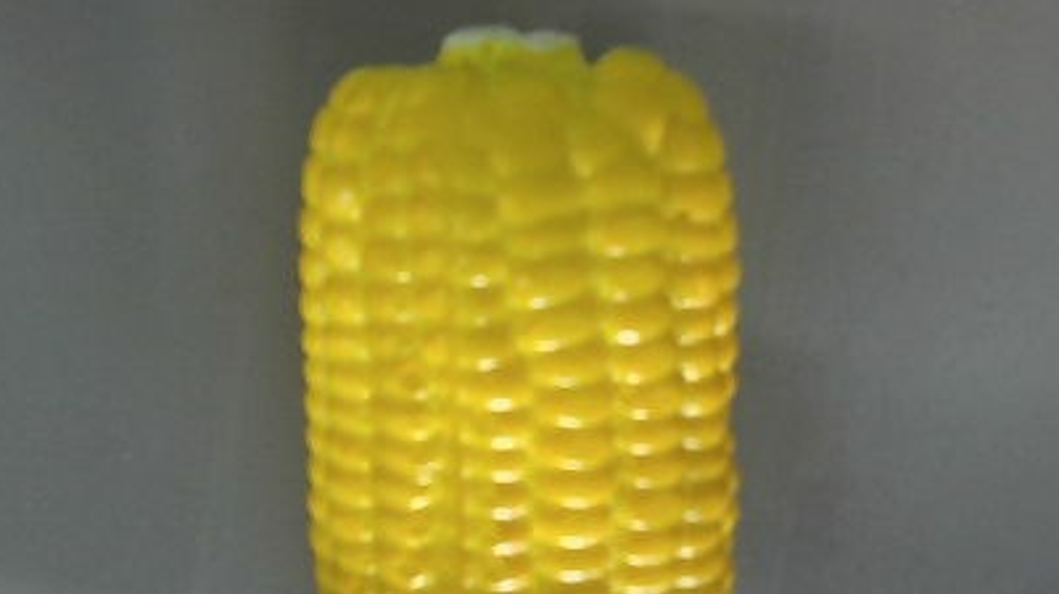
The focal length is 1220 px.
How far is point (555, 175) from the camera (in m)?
0.12
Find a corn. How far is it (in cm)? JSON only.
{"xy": [518, 267], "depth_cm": 12.3}
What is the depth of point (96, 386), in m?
0.17
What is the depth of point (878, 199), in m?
0.17
